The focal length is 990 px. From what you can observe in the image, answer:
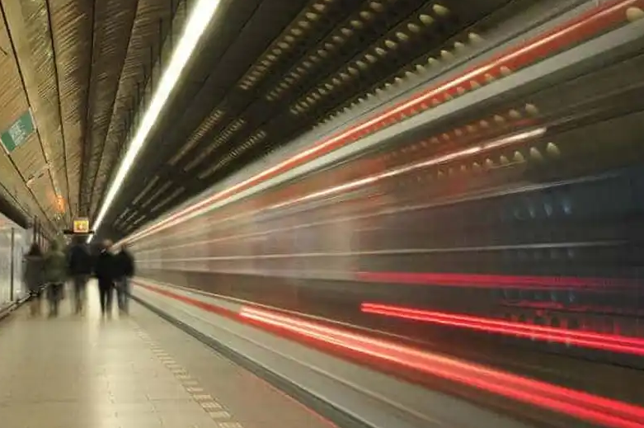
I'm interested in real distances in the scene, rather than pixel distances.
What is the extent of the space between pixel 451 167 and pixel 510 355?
1.46 m

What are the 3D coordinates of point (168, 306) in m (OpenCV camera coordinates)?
(-4.19, 2.54, 27.45)

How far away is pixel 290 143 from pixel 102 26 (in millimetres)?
2796

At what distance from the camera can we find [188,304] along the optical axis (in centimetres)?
2379

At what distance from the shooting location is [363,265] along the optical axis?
28.7 ft

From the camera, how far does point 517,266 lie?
555 cm

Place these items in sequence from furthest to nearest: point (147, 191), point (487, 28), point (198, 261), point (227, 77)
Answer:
point (147, 191)
point (198, 261)
point (227, 77)
point (487, 28)

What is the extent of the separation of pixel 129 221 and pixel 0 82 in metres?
44.1

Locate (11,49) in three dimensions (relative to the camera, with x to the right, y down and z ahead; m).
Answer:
(-3.59, -1.90, 11.73)

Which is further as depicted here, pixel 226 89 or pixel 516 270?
pixel 226 89

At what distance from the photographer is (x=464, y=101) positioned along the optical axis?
6255mm

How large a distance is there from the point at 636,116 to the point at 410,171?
3.23 meters

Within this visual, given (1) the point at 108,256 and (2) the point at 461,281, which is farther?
(1) the point at 108,256

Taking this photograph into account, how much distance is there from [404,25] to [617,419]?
529 centimetres

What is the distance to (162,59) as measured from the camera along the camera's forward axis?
14450 mm

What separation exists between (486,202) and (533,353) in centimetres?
103

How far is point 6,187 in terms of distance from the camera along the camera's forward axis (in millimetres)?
23175

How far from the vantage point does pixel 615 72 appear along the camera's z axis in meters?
4.42

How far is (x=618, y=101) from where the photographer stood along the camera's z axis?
444cm

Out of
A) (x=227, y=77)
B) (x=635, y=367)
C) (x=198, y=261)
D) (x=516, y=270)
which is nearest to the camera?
(x=635, y=367)

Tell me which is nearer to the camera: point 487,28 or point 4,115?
point 487,28

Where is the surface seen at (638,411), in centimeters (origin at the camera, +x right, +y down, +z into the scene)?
(141, 88, 431)

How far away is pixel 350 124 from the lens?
9.43 metres
